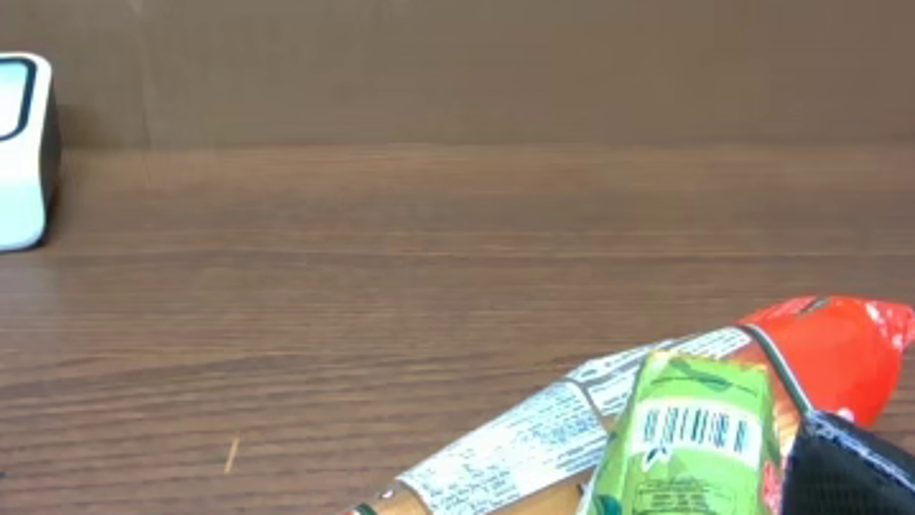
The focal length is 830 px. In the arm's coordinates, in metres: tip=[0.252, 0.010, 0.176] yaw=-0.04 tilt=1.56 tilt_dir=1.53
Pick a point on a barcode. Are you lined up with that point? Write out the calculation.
Barcode: pixel (679, 424)
Where the gripper would land if lowered vertically: below the image
Gap right in the image ≈ 0.085 m
Gap up in the image ≈ 0.111 m
Image right, in the arm's axes = (cos(yaw), sin(yaw)) = (cos(-0.04), sin(-0.04)) = (0.999, -0.040)
Image up, in the arm's axes = (-sin(yaw), cos(yaw)) = (0.040, 0.999)
Move = gap right × image right + gap up × image up = 0.085 × (0.999, -0.040) + 0.111 × (0.040, 0.999) = (0.089, 0.107) m
Target = tip + move = (0.252, 0.010) + (0.089, 0.107) = (0.341, 0.117) m
Length of the move = √(0.089² + 0.107²) = 0.139 m
Lined up (within 0.02 m)? 0.139 ≥ 0.02, so no
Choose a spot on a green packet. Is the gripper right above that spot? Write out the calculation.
Green packet: pixel (689, 475)
Where the gripper would land if lowered vertically: below the image
Gap right in the image ≈ 0.082 m
Gap up in the image ≈ 0.093 m
Image right, in the arm's axes = (cos(yaw), sin(yaw)) = (cos(-0.04), sin(-0.04)) = (0.999, -0.040)
Image up, in the arm's axes = (-sin(yaw), cos(yaw)) = (0.040, 0.999)
Move = gap right × image right + gap up × image up = 0.082 × (0.999, -0.040) + 0.093 × (0.040, 0.999) = (0.086, 0.090) m
Target = tip + move = (0.252, 0.010) + (0.086, 0.090) = (0.338, 0.100) m
Length of the move = √(0.086² + 0.090²) = 0.124 m
Lined up (within 0.02 m)? 0.124 ≥ 0.02, so no
